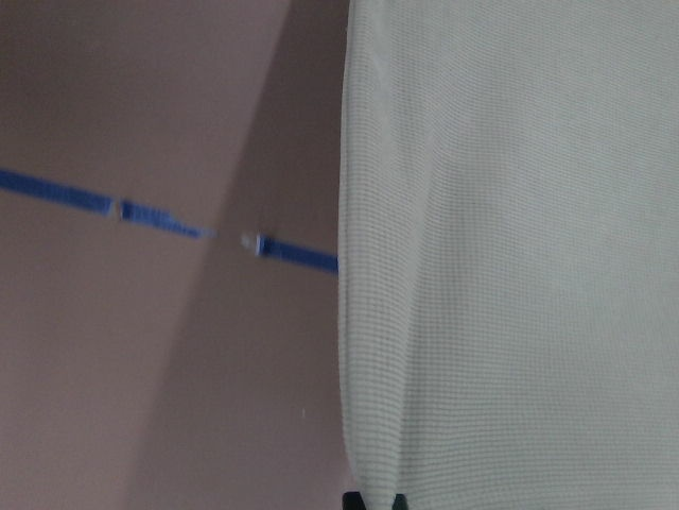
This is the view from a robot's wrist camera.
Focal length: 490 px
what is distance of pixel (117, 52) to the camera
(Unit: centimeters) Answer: About 24.4 cm from the camera.
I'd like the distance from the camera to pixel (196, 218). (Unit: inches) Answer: Looks like 10.2 in.
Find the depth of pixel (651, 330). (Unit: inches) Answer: Pixel (651, 330) sits about 10.8 in away.
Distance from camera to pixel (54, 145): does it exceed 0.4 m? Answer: no
